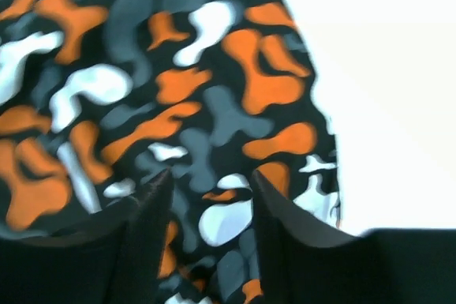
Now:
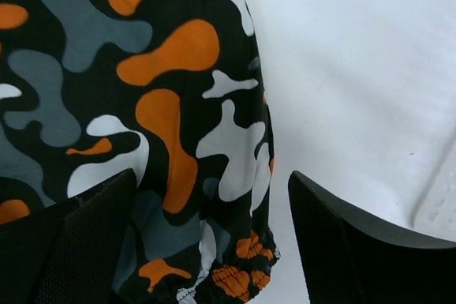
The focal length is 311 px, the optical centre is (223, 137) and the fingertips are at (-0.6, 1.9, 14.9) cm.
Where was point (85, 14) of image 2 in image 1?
[229, 112]
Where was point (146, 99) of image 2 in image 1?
[262, 167]
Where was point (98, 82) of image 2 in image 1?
[230, 153]
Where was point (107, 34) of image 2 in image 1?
[241, 125]
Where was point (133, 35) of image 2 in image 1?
[257, 127]
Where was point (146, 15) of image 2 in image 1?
[267, 116]
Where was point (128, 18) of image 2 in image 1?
[255, 117]
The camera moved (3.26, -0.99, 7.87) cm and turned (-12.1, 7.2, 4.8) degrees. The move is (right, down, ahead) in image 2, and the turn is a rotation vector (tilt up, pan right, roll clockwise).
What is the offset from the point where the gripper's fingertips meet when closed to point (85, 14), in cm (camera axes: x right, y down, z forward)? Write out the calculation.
Same point in image 1: (229, 112)
Lens distortion: small
Without the rotation = (229, 112) rotated by (12.1, -7.2, -4.8) degrees = (184, 45)
Shift in x = 184 - 85 = 99 px
Pixels from centre = 184 - 223 = -39 px
Depth = (focal length * move right - pixels from centre * move ahead) / shift = (311 * 3.26 - (-39) * 7.87) / 99 = (1013.86 - (-306.93)) / 99 = 1320.79 / 99 = 13.3 cm
Right of the camera = (x - centre x) * depth / focal length = (85 - 223) * 13.3 / 311 = -5.9 cm
Down from the camera = (y - centre y) * depth / focal length = (14 - 137) * 13.3 / 311 = -5.3 cm
From the fingertips = (right, down, depth) - fingertips = (-5.9, -5.3, 13.3) - (-0.6, 1.9, 14.9) = (-5.3, -7.2, -1.6) cm
If I closed now, would that point be between the fingertips? no
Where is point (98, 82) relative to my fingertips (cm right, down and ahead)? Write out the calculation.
Same point in image 1: (230, 153)
Lens distortion: small
Without the rotation = (230, 153) rotated by (12.1, -7.2, -4.8) degrees = (189, 88)
Shift in x = 189 - 98 = 91 px
Pixels from centre = 189 - 223 = -34 px
Depth = (focal length * move right - pixels from centre * move ahead) / shift = (311 * 3.26 - (-34) * 7.87) / 91 = (1013.86 - (-267.58)) / 91 = 1281.44 / 91 = 14.1 cm
Right of the camera = (x - centre x) * depth / focal length = (98 - 223) * 14.1 / 311 = -5.7 cm
Down from the camera = (y - centre y) * depth / focal length = (82 - 137) * 14.1 / 311 = -2.5 cm
From the fingertips = (right, down, depth) - fingertips = (-5.7, -2.5, 14.1) - (-0.6, 1.9, 14.9) = (-5.1, -4.4, -0.8) cm
If I closed now, would that point be between the fingertips? no
